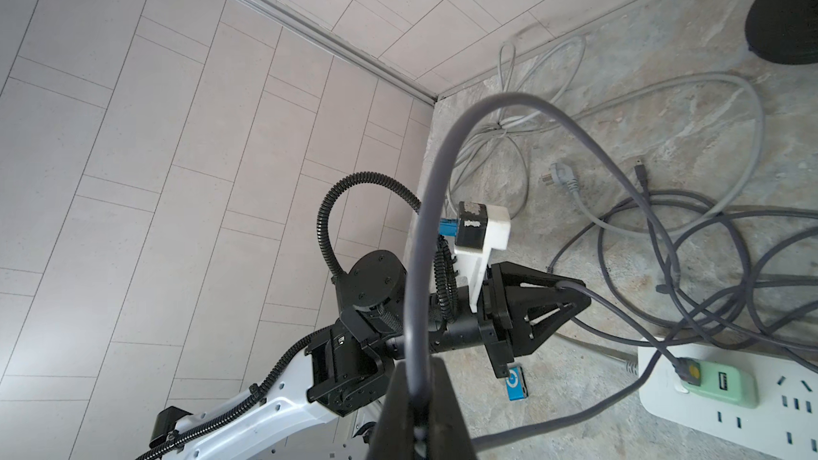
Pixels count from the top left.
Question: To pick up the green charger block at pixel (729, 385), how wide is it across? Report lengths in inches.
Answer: 1.1

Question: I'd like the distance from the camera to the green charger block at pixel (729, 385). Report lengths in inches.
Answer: 10.6

